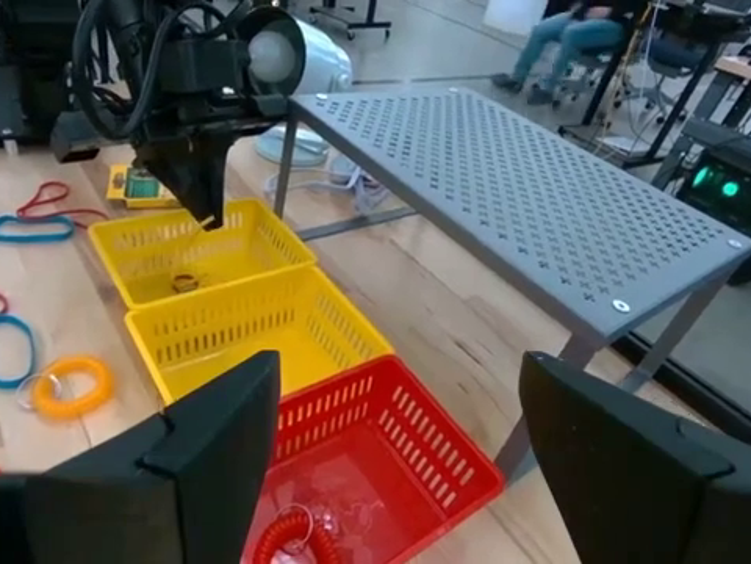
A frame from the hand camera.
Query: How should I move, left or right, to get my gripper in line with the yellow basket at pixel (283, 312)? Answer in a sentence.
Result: I'd say left.
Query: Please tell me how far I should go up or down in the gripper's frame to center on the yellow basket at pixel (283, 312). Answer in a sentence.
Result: The gripper should go 11 cm down.
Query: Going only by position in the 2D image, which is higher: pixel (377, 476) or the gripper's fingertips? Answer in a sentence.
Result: In the 2D image, the gripper's fingertips appear higher than pixel (377, 476).
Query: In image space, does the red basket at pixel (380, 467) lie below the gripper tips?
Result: Yes.
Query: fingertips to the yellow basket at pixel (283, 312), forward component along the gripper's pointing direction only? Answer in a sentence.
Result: I'd say 29 cm.
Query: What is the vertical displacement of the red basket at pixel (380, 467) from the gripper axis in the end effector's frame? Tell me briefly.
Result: Estimate: 18 cm down.
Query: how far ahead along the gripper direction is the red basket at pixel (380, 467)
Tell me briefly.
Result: Roughly 18 cm ahead of the tips.
